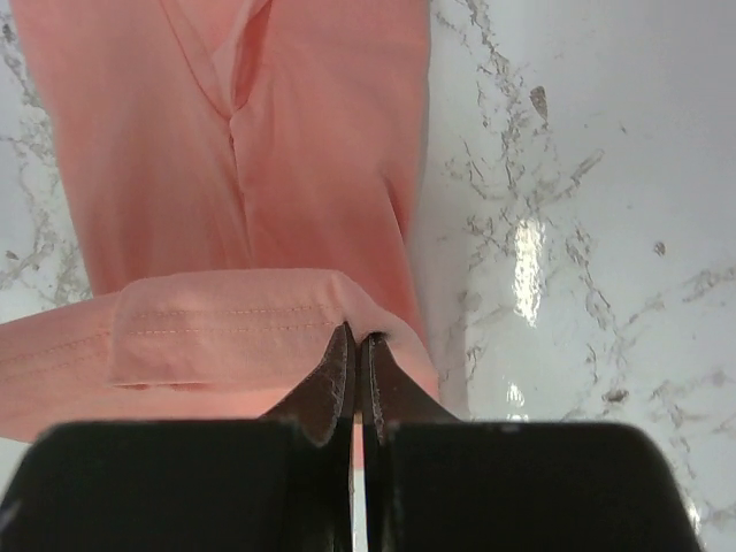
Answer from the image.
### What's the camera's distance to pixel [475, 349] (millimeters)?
253

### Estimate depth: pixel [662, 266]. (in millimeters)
223

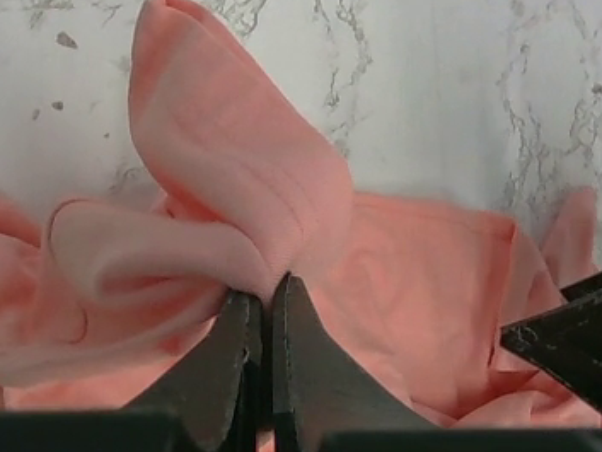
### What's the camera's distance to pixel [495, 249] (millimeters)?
446

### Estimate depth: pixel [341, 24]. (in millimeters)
408

